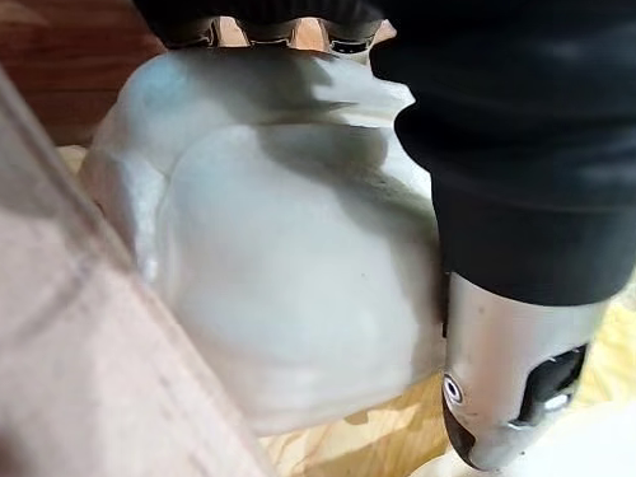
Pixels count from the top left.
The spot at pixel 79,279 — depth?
3.4 inches, roughly.

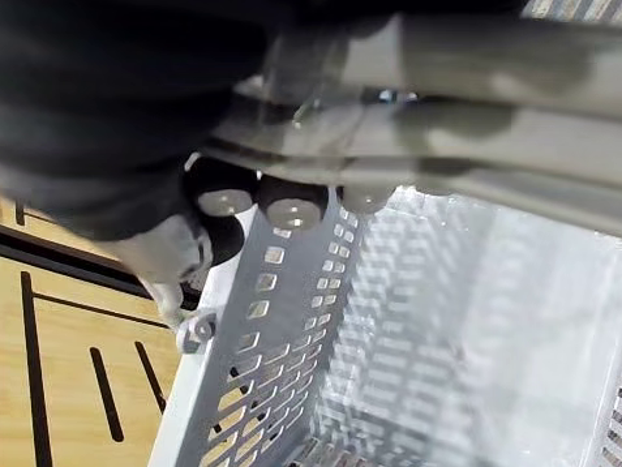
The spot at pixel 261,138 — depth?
2.9 inches, roughly.

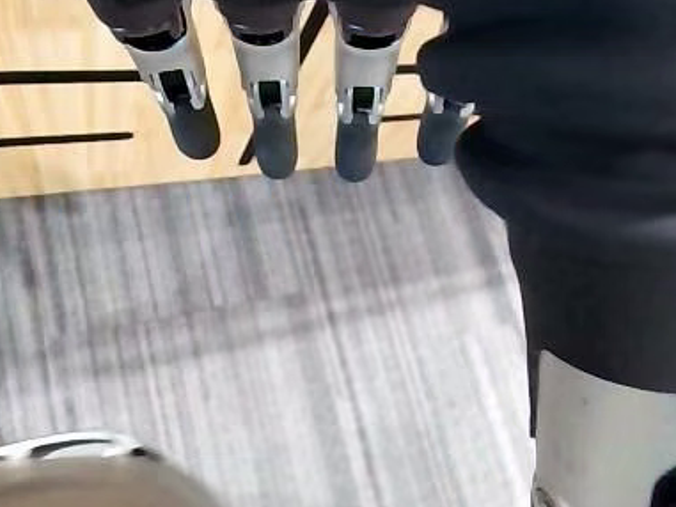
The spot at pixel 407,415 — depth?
27.7 inches, roughly.

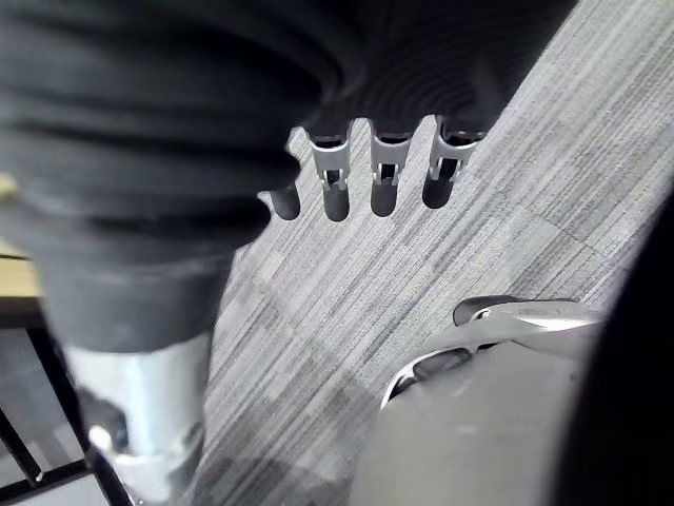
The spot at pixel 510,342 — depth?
9.0 inches, roughly.

